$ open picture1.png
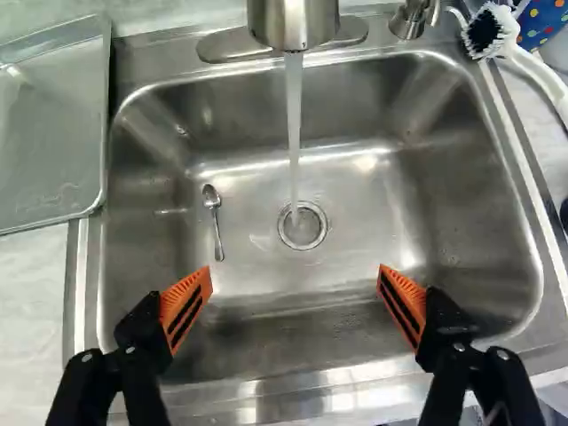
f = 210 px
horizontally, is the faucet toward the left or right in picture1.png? right
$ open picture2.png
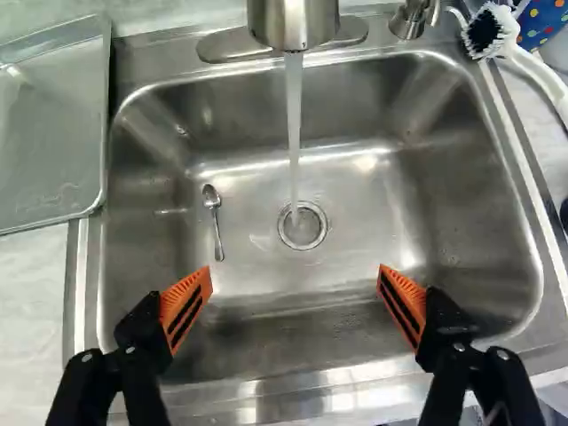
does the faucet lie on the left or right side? right
